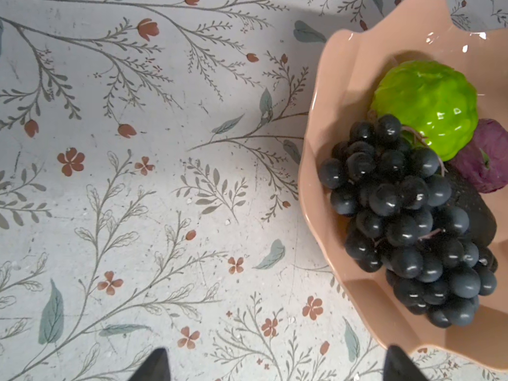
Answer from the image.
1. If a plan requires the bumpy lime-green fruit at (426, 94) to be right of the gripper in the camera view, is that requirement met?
yes
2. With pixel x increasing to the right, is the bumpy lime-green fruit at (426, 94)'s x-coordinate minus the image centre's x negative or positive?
positive
